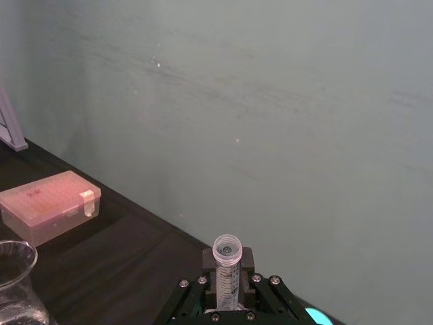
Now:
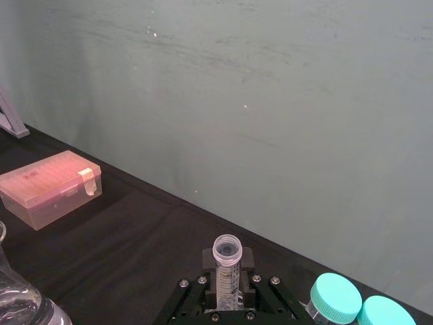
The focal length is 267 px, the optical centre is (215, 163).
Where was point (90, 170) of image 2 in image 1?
[92, 192]
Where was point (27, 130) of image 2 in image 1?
[26, 144]
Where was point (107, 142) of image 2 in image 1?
[97, 158]
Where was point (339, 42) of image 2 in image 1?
[325, 95]
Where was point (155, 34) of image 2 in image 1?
[158, 65]
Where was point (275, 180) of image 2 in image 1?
[258, 211]
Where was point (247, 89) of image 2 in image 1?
[240, 124]
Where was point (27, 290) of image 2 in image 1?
[39, 310]
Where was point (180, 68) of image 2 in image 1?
[179, 97]
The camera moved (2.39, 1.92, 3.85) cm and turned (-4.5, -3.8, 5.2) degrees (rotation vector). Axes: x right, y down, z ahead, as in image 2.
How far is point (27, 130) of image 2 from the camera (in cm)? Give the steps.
Same point in image 1: (26, 144)
Lens distortion: small
Corrected for the turn = (26, 144) rotated by (4.5, 3.8, -5.2) degrees = (49, 140)
Disparity in x = 49 - 27 = 22 px
Pixels from centre = 49 - 215 = -166 px
Depth = (focal length × move right - pixels from centre × move ahead) / disparity = (267 × 2.39 - (-166) × 3.85) / 22 = (638.13 - (-639.1)) / 22 = 1277.23 / 22 = 58.1 cm
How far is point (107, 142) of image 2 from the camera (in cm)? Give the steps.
Same point in image 1: (97, 158)
Lens distortion: small
Corrected for the turn = (97, 158) rotated by (4.5, 3.8, -5.2) degrees = (116, 147)
Disparity in x = 116 - 107 = 9 px, too small to triangulate
Estimated depth ≈ 108.4 cm
